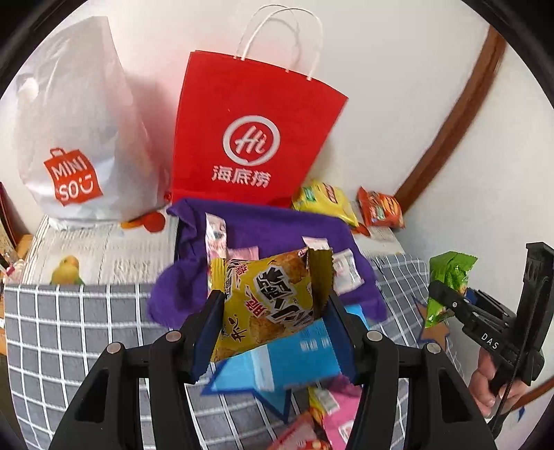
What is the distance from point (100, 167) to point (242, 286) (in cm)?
25.5

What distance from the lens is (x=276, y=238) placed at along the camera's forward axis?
38.5cm

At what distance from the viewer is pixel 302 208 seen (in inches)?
17.01

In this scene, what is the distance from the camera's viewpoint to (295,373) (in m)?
0.19

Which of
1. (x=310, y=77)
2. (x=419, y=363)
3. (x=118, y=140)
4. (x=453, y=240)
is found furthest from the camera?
(x=453, y=240)

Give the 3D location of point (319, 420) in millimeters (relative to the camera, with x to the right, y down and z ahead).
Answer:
(55, 216, 182)

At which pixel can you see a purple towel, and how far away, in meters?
[277, 225], 0.402 meters

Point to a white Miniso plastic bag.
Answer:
[76,145]

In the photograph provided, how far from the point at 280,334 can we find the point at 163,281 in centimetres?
18.1

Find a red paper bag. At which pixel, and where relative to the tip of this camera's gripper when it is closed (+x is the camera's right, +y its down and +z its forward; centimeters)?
(249, 138), offset (-3.3, -18.1, 15.3)

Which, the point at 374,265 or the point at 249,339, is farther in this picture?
the point at 374,265

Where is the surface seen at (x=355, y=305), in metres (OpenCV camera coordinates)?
(0.119, 0.094, 0.279)

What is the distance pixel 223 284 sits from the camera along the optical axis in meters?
0.11

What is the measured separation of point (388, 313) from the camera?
1.165ft

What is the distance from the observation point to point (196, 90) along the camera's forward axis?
0.20m

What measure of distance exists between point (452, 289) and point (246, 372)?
0.25 metres

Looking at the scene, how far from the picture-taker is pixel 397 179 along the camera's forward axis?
59.5cm

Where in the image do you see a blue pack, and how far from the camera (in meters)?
[291, 360], 0.199 meters

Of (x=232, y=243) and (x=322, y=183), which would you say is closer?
(x=232, y=243)

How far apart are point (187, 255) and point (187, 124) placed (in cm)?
18.5

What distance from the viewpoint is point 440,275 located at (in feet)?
0.56

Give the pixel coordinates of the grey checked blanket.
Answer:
[76, 329]

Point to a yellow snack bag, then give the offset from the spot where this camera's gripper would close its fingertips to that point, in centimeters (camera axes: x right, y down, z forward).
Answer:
[267,301], offset (-0.2, -0.6, -3.4)
